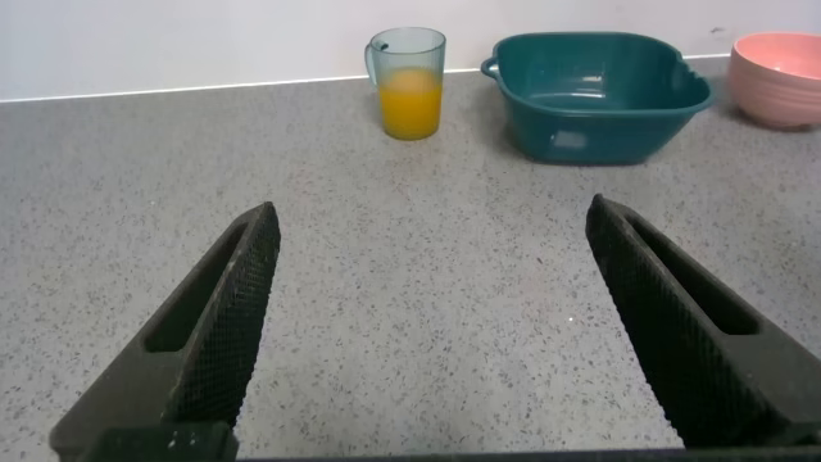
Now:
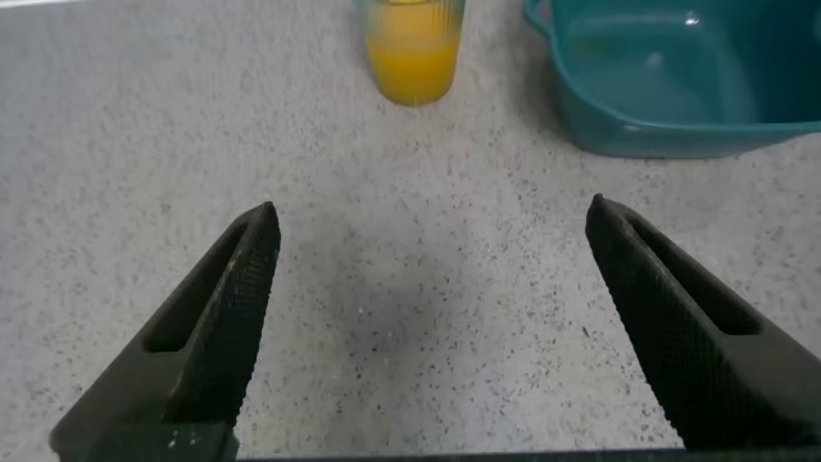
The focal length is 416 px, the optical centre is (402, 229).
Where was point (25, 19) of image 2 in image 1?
[138, 100]
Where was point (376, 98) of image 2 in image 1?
[383, 136]
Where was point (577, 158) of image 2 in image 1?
[529, 166]
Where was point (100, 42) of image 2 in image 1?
[188, 110]
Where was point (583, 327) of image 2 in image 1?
[536, 257]
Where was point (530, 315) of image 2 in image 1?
[495, 250]
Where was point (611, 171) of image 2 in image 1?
[553, 172]
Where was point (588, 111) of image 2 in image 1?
[524, 112]
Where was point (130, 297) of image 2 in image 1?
[183, 241]
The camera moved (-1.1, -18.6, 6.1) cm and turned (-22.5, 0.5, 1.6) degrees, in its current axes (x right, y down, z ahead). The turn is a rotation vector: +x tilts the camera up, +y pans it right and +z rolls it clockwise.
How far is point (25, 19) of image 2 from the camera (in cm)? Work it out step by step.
In image 1: (138, 100)
Lens distortion: small
With the camera's turn undone = (138, 100) rotated by (22.5, -0.5, -1.6) degrees = (62, -108)
Disparity in y = -108 - 19 = -127 px
Pixels from centre = -108 - 229 = -337 px
Depth = (focal length × move down - pixels from centre × move ahead) / disparity = (416 × (-18.6) - (-337) × 6.1) / (-127) = (-7737.6 - (-2055.7)) / (-127) = -5681.9 / (-127) = 44.7 cm
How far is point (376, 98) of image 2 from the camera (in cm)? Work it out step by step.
In image 1: (383, 136)
Lens distortion: small
With the camera's turn undone = (383, 136) rotated by (22.5, -0.5, -1.6) degrees = (370, -63)
Disparity in y = -63 - 98 = -161 px
Pixels from centre = -63 - 229 = -292 px
Depth = (focal length × move down - pixels from centre × move ahead) / disparity = (416 × (-18.6) - (-292) × 6.1) / (-161) = (-7737.6 - (-1781.2)) / (-161) = -5956.4 / (-161) = 37.0 cm
